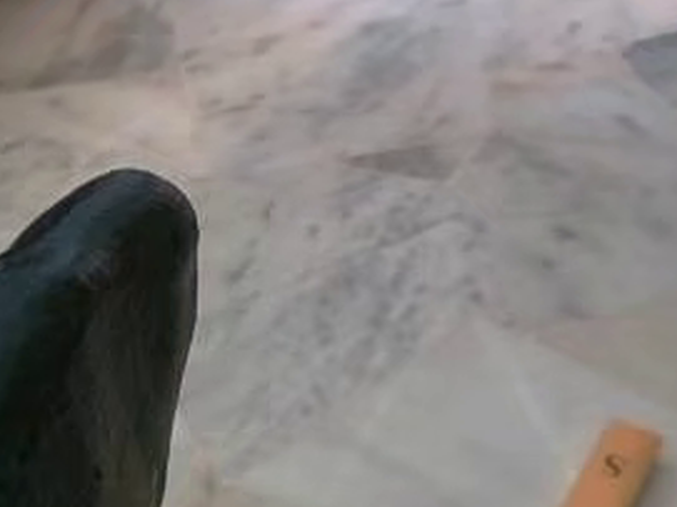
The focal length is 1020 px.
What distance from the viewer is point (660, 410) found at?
947mm

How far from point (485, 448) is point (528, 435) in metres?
0.043

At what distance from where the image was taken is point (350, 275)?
1120 millimetres

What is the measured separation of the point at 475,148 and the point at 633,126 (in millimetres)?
206

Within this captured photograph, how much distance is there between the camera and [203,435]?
3.254 ft

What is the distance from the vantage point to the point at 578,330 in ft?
3.369

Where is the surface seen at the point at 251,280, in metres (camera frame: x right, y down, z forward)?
(-0.094, 0.029, 1.131)

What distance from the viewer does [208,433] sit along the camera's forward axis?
3.258 ft

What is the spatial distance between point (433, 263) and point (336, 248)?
0.379 feet

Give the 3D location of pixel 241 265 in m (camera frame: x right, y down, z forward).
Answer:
(-0.107, 0.013, 1.152)

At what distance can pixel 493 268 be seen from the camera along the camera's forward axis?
110.4cm

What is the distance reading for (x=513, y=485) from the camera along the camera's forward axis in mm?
912

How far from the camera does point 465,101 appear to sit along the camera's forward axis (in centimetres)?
132.5

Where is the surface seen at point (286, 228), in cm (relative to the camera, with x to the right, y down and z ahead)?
(-5.9, -3.1, 118.8)

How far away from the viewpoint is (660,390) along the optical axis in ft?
3.164
